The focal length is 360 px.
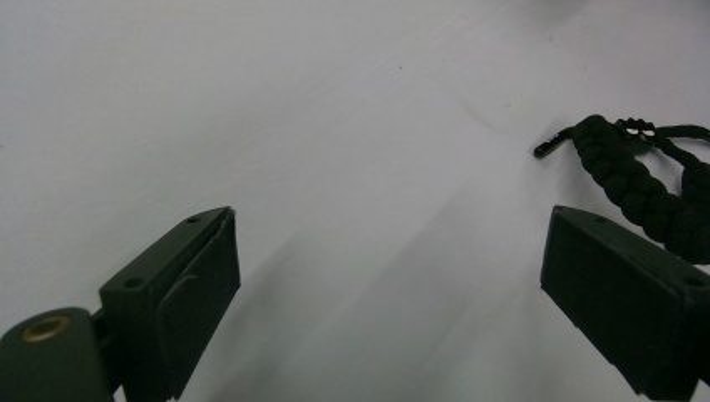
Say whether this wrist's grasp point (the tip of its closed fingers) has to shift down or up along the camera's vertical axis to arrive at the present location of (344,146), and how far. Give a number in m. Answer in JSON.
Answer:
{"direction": "up", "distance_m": 0.028}

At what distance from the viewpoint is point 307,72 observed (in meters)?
0.157

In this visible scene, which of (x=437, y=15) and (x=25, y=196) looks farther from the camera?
(x=437, y=15)

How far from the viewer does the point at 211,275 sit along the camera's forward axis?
0.077 metres

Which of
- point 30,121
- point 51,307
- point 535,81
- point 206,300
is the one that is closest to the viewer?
point 206,300

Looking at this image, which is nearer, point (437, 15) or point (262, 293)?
point (262, 293)

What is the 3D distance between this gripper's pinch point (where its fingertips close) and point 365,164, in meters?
0.033

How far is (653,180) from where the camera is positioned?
110mm

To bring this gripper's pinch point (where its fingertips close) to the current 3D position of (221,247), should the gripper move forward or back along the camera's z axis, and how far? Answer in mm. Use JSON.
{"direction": "back", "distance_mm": 31}

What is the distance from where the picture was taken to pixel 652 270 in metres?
0.064

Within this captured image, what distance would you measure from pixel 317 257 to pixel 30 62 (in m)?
0.146

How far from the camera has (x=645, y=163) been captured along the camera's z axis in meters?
0.147

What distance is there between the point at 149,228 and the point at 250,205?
34 mm

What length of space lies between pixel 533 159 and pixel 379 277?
80 mm

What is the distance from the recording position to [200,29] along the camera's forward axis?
0.165 m

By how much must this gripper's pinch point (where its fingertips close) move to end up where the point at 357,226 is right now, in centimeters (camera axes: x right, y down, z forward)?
(-0.9, 0.3, 1.4)

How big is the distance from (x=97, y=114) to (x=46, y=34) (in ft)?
0.178

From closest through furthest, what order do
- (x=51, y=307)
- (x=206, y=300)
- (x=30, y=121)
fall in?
(x=206, y=300)
(x=51, y=307)
(x=30, y=121)

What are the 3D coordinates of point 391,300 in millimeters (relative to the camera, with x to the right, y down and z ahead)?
(12, 32, 115)

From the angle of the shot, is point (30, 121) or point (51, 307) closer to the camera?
point (51, 307)

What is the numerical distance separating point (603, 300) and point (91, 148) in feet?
0.539

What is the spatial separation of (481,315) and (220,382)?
81mm

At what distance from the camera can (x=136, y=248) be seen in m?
0.117

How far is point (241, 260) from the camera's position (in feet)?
0.387

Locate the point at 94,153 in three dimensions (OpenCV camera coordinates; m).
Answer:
(-0.095, -0.017, 0.132)

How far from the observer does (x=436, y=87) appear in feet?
0.520

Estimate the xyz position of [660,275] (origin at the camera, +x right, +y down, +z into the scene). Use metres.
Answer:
(0.053, 0.013, 0.062)
